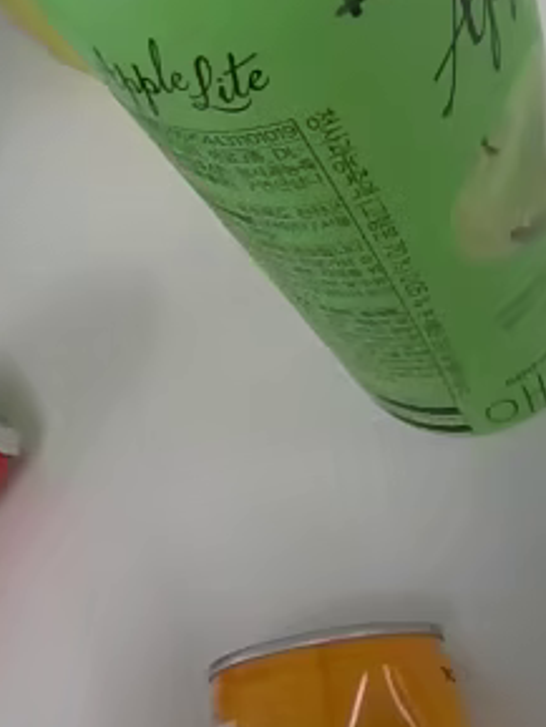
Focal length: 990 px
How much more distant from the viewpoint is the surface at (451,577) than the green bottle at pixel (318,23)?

11.9 centimeters

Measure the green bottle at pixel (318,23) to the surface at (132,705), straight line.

19.3 centimeters

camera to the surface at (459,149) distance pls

14.6 centimeters

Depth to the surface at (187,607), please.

25.9 centimeters

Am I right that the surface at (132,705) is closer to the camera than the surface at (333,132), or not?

no

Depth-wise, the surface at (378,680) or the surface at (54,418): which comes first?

the surface at (378,680)

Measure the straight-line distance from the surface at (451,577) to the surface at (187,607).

7.1 centimeters

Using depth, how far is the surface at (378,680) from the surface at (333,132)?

10.8 centimeters

